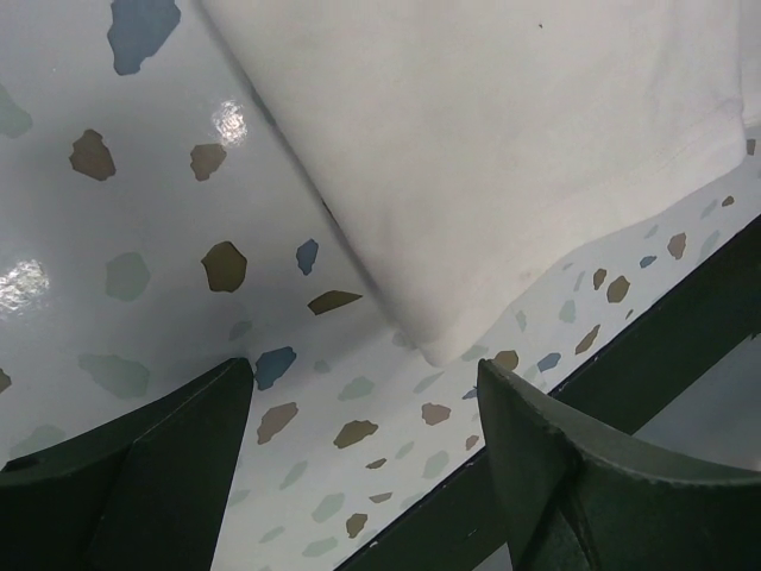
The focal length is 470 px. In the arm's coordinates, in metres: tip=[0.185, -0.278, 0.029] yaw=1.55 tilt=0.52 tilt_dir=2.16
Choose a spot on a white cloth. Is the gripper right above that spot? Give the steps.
White cloth: at (473, 137)
Spot straight below the gripper: (340, 331)
Error right in the picture ≈ 0.046 m
Error up in the picture ≈ 0.063 m
Picture right, in the arm's axes = (cos(yaw), sin(yaw)) = (cos(1.55), sin(1.55)) = (0.021, 1.000)
Picture up, in the arm's axes = (-sin(yaw), cos(yaw)) = (-1.000, 0.021)
Move = error right × picture right + error up × picture up = 0.046 × (0.021, 1.000) + 0.063 × (-1.000, 0.021) = (-0.062, 0.047) m
New position = tip + move = (0.185, -0.278) + (-0.062, 0.047) = (0.123, -0.231) m
Length of the move = √((-0.062)² + 0.047²) = 0.078 m
Lined up (within 0.02 m)? 0.078 ≥ 0.02, so no
